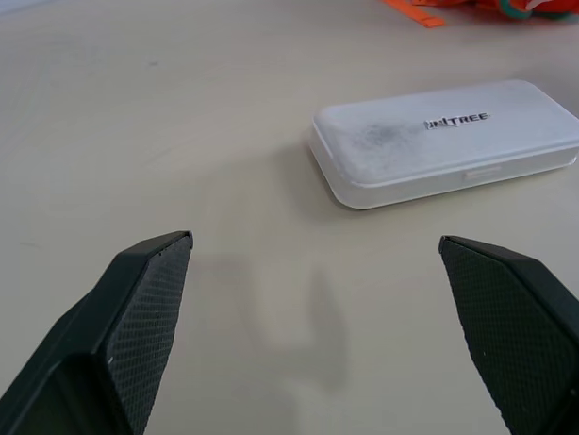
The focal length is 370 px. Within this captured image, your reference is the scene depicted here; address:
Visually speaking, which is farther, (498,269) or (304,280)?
(304,280)

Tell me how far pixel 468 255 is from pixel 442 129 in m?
0.163

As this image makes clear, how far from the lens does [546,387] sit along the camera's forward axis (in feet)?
0.203

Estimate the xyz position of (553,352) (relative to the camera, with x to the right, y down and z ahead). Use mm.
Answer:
(44, 23, 61)

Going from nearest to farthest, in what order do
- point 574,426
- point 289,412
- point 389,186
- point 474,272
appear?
point 574,426, point 474,272, point 289,412, point 389,186

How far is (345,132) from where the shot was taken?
0.228 metres

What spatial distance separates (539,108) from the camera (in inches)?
9.79

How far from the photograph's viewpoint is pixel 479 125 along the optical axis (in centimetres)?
23.3

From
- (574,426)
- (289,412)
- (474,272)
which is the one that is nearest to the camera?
(574,426)

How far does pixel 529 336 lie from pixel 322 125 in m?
0.187

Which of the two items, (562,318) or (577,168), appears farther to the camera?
(577,168)

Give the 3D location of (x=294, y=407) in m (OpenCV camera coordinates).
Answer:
(0.002, 0.079, 0.152)

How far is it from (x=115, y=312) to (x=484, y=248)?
3.09 inches

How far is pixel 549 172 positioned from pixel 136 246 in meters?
0.269

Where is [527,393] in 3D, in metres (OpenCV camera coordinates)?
(0.043, 0.032, 0.066)

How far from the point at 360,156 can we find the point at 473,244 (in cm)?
13.2

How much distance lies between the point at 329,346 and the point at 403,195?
98 mm

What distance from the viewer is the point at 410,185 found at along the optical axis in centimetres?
21.2

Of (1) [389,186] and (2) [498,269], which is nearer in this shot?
(2) [498,269]

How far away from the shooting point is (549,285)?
0.222ft

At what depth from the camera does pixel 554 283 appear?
68 mm

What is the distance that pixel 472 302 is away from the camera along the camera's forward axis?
0.285ft

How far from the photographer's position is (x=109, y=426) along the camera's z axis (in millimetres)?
64
